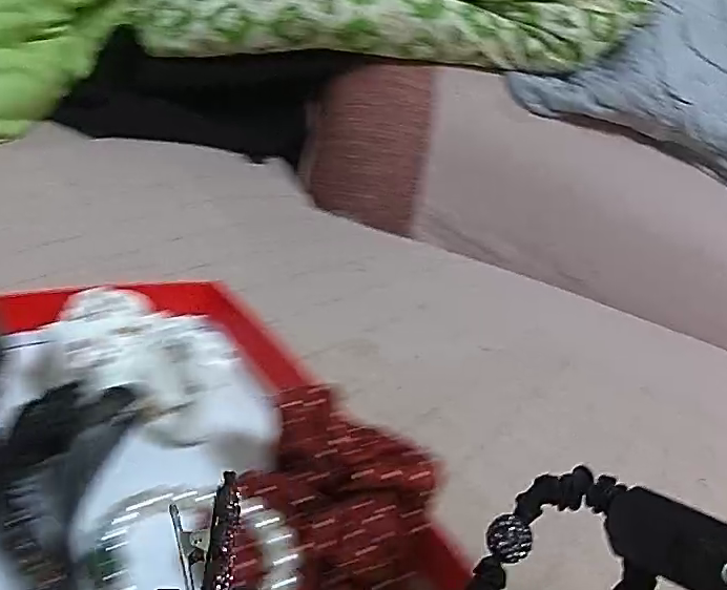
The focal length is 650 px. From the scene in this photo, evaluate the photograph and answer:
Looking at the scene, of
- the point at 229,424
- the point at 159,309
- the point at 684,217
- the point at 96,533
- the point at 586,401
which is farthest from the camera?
the point at 684,217

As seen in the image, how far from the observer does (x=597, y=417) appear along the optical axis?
43.0cm

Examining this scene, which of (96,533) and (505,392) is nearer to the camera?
(96,533)

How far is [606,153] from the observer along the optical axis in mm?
671

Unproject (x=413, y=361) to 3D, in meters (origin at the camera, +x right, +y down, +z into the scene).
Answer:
(0.031, 0.041, 0.403)

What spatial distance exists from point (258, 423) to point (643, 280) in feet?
1.852

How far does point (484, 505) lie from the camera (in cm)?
30.4

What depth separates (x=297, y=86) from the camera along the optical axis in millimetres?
634

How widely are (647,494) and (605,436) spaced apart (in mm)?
278

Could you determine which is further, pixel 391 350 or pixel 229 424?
pixel 391 350

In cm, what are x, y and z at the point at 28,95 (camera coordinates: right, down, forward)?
(-27.7, -19.1, 49.8)

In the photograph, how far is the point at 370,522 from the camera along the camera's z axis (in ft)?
0.697

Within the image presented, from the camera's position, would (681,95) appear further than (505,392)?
Yes

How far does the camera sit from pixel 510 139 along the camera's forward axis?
64.1 cm

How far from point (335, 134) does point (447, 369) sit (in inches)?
12.47

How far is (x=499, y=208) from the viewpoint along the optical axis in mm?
654

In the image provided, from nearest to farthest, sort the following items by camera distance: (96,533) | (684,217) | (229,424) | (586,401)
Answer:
(96,533)
(229,424)
(586,401)
(684,217)

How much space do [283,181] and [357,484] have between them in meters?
0.453

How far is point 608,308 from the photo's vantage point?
665 mm

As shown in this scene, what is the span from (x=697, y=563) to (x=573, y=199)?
57.1 cm

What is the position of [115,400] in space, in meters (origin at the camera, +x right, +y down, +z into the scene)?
(-0.091, 0.037, 0.222)

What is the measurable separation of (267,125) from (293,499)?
0.498m

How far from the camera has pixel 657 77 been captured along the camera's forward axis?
0.640m
